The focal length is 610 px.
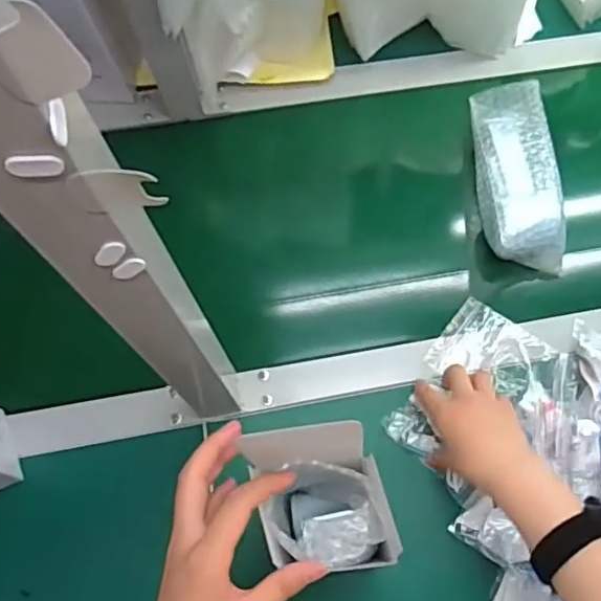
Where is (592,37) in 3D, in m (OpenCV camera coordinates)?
(0.355, -0.315, 0.727)

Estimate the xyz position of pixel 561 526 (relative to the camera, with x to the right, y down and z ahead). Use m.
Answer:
(0.180, 0.155, 0.388)

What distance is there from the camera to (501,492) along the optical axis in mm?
424

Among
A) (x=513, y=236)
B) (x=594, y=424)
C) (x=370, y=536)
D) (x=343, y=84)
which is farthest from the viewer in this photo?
(x=343, y=84)

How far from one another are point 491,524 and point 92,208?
417 millimetres

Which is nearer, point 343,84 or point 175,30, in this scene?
point 175,30

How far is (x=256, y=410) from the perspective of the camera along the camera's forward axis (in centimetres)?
57.3

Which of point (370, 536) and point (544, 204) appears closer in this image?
point (370, 536)

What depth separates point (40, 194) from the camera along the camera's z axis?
243 mm

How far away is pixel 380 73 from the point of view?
2.372 feet

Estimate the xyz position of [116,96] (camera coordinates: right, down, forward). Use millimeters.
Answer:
(-187, -209, 683)

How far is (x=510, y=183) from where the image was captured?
60.7cm

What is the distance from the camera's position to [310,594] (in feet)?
1.744

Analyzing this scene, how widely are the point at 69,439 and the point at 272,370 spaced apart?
0.200 meters

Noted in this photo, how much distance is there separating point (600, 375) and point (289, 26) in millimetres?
498

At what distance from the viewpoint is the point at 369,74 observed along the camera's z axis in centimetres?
72.0

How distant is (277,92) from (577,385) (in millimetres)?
464

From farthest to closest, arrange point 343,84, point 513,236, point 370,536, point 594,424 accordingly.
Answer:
point 343,84 → point 513,236 → point 594,424 → point 370,536

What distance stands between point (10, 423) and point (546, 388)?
50.0 cm

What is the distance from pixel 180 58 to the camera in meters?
0.643

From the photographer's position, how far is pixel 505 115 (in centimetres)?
64.2

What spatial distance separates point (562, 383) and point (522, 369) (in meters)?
0.040

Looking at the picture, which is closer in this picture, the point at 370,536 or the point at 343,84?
the point at 370,536
